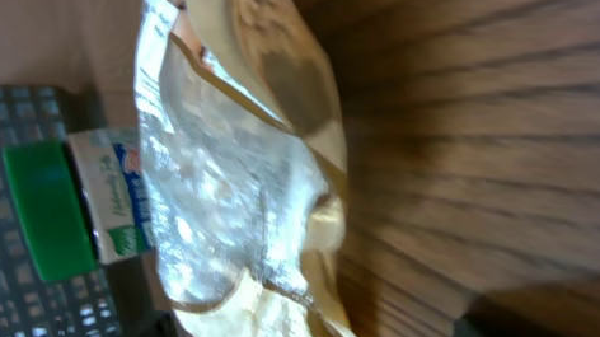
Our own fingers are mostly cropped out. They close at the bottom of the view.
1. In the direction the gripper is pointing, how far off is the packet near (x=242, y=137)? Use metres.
Approximately 0.035 metres
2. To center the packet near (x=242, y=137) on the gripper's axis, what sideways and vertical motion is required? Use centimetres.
Left 2.1 centimetres; up 3.5 centimetres
